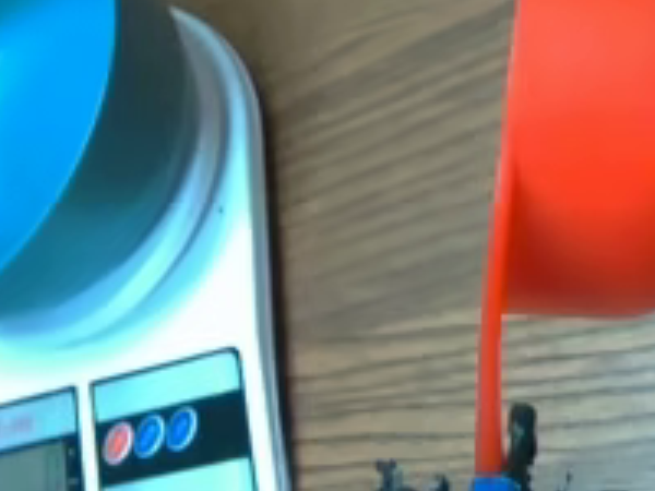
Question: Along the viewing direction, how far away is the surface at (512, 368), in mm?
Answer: 358 mm, roughly.

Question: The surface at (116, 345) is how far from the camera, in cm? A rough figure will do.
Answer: It's about 42 cm away.

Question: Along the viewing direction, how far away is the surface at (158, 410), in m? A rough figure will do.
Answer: The depth is 0.41 m.

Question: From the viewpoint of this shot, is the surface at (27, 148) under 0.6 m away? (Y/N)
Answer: Y

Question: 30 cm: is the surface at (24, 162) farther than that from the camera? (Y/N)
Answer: Y

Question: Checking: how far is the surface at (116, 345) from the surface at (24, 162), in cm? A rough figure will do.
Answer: approx 8 cm

